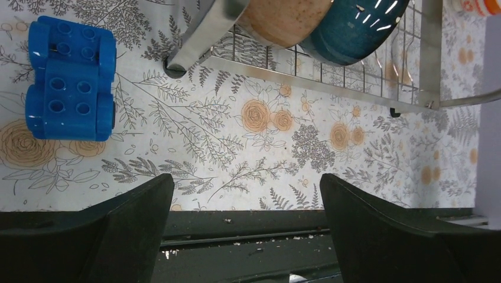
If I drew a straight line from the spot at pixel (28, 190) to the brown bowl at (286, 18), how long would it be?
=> 242 millimeters
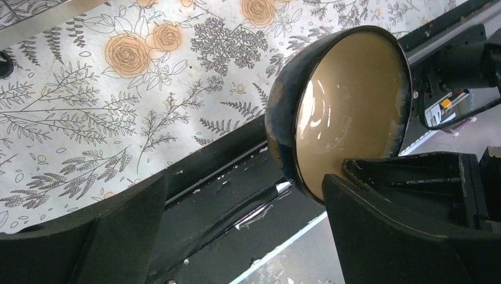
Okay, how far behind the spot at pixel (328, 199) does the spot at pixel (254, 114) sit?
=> 170 millimeters
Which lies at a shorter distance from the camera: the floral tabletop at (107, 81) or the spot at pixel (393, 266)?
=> the spot at pixel (393, 266)
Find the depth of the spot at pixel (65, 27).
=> 234 millimeters
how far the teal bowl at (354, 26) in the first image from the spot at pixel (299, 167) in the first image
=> 185 millimeters
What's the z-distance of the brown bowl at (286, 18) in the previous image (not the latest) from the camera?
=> 180 millimeters
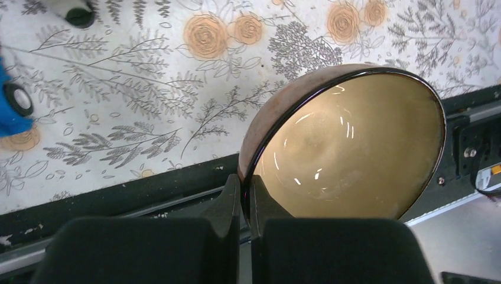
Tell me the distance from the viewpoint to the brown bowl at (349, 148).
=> 191 millimeters
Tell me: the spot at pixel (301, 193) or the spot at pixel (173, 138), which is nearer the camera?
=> the spot at pixel (301, 193)
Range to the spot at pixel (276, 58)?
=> 253 millimeters
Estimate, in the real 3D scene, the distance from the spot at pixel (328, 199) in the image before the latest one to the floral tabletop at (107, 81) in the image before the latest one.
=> 223 millimeters
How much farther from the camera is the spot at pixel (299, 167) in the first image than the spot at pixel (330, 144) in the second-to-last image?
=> 113 millimeters
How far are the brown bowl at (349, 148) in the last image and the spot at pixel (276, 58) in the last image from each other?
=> 119 millimeters
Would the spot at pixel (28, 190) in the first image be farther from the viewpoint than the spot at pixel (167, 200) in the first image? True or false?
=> true
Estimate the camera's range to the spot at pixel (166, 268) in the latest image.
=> 30 millimeters
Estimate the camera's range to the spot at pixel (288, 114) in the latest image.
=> 115 millimeters
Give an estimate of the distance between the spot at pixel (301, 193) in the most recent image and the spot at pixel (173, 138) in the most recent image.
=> 128 millimeters
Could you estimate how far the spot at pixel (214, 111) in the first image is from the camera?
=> 280 millimeters
